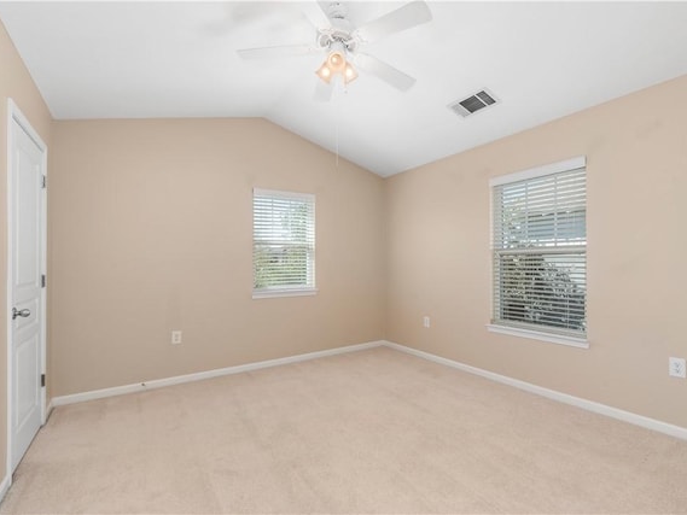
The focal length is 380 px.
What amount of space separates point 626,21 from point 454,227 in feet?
7.58

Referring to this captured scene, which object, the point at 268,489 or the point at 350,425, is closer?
the point at 268,489

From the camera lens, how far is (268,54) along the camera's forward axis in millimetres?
2177

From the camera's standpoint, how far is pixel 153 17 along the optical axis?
7.49ft

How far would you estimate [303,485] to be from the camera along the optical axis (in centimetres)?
206

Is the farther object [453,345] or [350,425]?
[453,345]

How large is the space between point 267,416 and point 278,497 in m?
1.04

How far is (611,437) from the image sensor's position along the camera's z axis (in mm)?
2472

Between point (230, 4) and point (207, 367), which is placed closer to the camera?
point (230, 4)

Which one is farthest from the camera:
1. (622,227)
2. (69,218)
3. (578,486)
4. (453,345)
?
(453,345)

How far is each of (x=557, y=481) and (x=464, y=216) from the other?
8.64 ft

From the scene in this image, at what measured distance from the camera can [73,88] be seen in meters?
2.91

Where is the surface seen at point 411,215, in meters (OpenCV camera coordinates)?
(0.86, -0.54, 4.80)

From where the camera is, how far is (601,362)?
2.86 metres

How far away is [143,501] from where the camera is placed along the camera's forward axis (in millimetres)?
1950

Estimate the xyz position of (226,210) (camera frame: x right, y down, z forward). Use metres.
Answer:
(-1.23, -0.50, 4.09)

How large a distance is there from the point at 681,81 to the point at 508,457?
8.85 ft

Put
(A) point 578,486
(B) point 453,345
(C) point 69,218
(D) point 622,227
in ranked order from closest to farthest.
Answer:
1. (A) point 578,486
2. (D) point 622,227
3. (C) point 69,218
4. (B) point 453,345

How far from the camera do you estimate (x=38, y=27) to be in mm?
2209

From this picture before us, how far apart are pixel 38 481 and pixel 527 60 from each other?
3968 millimetres

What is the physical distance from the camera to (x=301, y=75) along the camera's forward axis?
3254 mm

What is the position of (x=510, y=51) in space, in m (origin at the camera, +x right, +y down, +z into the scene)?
(1.14, -1.41, 2.56)

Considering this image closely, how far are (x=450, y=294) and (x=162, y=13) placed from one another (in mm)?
3506
